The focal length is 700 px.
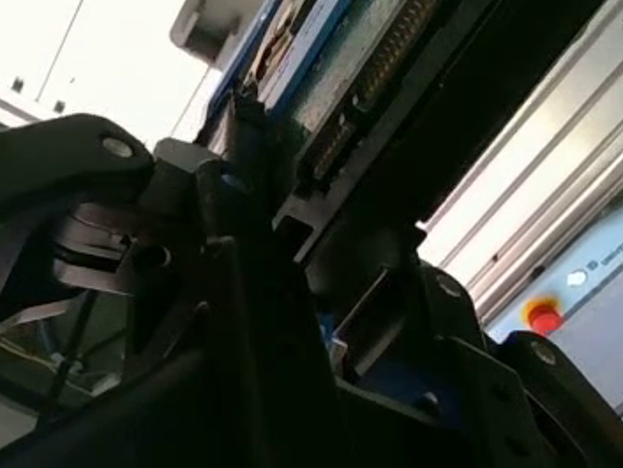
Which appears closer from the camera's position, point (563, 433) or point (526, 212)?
point (563, 433)

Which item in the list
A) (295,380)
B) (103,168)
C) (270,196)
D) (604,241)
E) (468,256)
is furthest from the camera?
(468,256)

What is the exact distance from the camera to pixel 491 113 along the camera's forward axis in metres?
0.118

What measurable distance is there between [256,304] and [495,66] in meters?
0.057

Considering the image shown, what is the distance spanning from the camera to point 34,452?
6.3 centimetres

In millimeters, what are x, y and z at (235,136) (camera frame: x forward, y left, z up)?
(145, 16, 20)

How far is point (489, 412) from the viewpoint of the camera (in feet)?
0.304

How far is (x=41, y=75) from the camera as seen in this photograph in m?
0.597

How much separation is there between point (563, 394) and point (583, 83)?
558 millimetres

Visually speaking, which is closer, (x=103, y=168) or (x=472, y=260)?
(x=103, y=168)

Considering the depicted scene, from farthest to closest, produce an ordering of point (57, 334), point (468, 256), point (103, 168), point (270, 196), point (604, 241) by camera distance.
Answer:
point (57, 334), point (468, 256), point (604, 241), point (270, 196), point (103, 168)

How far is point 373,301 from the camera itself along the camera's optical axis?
0.131 meters

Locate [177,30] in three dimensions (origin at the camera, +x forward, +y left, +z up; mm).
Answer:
(561, 110, 166)

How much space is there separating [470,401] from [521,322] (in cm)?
64.3

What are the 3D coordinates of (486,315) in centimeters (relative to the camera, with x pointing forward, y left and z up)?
(76.1, -18.4, -8.6)

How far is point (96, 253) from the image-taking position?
10.7 cm

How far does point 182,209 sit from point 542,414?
2.62 inches

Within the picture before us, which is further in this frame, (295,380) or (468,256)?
(468,256)

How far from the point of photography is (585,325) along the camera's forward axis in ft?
2.364

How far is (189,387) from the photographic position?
0.261ft

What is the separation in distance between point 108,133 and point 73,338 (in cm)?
153.9

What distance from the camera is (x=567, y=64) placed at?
604 mm

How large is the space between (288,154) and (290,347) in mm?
61
